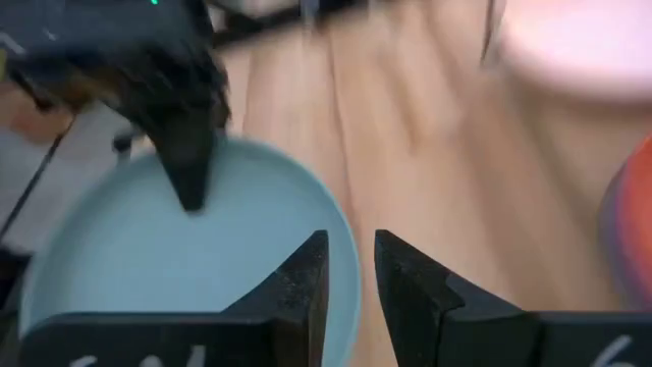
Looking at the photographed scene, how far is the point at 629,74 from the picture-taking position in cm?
27.0

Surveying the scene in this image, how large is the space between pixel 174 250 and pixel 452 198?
0.773ft

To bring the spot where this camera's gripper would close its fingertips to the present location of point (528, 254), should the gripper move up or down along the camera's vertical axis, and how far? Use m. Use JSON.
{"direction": "down", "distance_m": 0.036}

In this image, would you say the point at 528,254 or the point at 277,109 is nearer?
the point at 528,254

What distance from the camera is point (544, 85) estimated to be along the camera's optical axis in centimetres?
33.7

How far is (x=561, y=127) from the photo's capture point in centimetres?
30.9

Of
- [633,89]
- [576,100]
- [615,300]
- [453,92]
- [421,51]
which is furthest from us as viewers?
[421,51]

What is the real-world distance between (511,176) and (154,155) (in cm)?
29.3

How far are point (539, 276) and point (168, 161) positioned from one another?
0.275 meters

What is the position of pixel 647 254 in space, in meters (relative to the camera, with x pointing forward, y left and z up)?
(0.200, -0.198, -0.042)

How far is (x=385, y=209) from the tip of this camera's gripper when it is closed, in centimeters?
21.5

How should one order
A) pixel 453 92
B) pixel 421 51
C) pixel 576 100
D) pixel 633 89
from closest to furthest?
pixel 633 89 < pixel 576 100 < pixel 453 92 < pixel 421 51

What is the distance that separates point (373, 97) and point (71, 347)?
1.322 ft

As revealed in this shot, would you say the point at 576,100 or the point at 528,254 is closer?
the point at 528,254

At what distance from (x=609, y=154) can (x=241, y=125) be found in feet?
1.317

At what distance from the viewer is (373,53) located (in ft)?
1.497

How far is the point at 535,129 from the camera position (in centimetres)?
31.7

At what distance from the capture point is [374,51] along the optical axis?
17.99 inches

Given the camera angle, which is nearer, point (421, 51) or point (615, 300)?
point (615, 300)

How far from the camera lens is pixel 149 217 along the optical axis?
21.2 centimetres

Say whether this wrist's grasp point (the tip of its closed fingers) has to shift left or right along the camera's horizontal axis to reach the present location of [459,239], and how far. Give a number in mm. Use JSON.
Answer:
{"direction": "right", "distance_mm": 105}

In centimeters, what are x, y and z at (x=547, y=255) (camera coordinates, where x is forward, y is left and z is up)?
(25.4, -17.4, -5.5)

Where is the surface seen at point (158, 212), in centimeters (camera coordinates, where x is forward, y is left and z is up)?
(21.3, 10.7, -1.8)

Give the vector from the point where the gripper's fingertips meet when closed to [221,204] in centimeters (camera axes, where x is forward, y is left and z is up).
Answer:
(10.6, 7.8, 0.6)

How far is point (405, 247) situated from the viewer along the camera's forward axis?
0.091m

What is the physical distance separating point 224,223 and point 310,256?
5.59 inches

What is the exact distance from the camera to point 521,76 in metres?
0.358
